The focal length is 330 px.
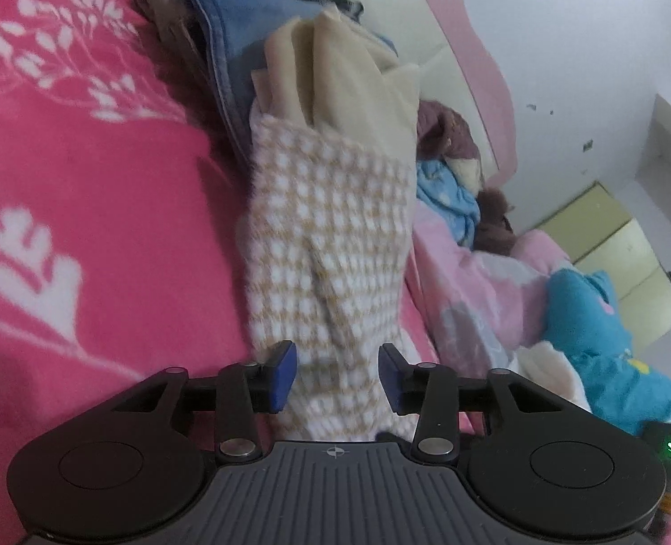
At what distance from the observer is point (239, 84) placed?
178mm

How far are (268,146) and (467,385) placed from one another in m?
0.137

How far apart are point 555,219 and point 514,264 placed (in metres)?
1.472

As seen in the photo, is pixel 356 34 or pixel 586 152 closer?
pixel 356 34

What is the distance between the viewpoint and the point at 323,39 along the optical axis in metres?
0.168

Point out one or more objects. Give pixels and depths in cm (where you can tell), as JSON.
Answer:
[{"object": "white wall", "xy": [582, 45]}, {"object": "pink bedspread", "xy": [90, 228], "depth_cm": 9.4}, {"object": "blue plush toy", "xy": [604, 335], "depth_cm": 43.1}]

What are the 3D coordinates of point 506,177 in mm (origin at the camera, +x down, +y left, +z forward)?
(-401, -718, 1224)

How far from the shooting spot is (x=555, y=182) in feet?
4.798

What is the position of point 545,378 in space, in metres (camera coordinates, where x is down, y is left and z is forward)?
(0.145, -0.285, 0.368)

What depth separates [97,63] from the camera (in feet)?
0.413

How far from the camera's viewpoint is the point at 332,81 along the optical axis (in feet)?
0.569

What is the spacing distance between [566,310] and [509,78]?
34.60 inches

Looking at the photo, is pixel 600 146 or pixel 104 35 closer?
pixel 104 35

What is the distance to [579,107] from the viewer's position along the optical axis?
1058 millimetres

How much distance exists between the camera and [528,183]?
1.424 m

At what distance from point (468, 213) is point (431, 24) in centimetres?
51.5

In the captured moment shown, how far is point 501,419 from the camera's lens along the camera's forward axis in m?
0.065

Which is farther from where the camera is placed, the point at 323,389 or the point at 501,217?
the point at 501,217
